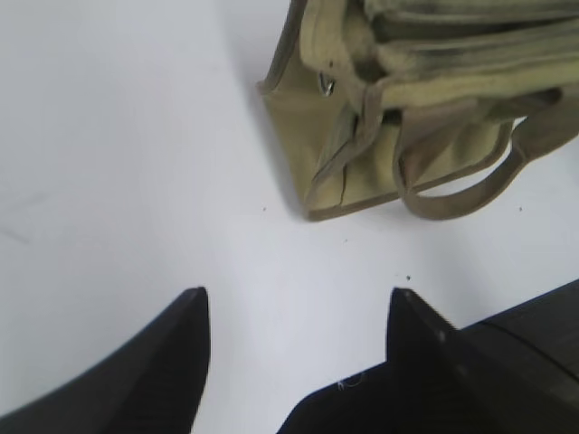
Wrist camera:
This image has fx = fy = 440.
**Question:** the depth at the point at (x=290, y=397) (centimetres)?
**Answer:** 37.1 centimetres

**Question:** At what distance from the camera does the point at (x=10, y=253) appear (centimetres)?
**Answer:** 38.0 centimetres

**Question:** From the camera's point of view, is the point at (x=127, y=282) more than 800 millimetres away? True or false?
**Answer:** false

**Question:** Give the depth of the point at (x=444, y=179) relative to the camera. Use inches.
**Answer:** 14.9 inches

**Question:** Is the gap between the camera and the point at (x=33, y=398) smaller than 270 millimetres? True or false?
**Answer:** false

